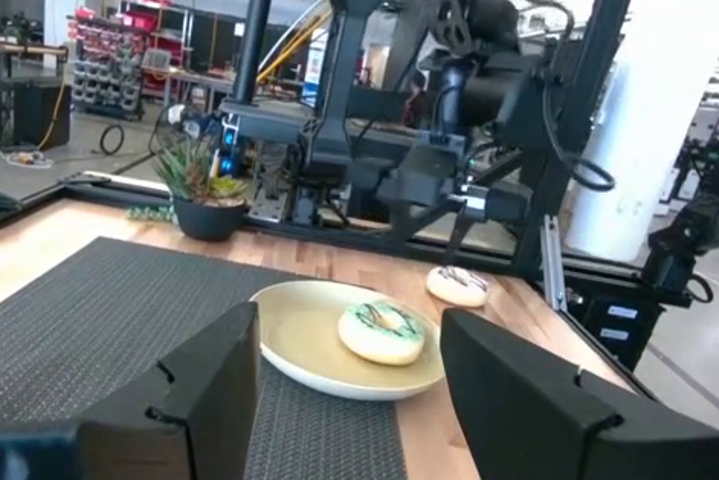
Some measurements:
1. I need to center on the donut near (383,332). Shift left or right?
Should be right.
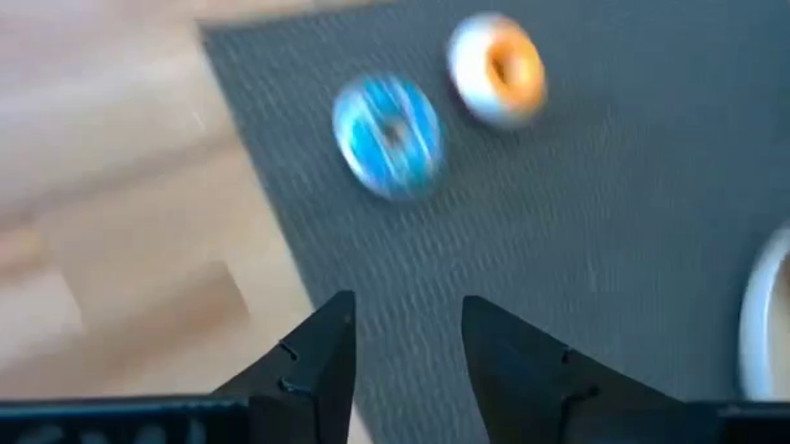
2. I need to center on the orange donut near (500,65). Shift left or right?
Should be right.
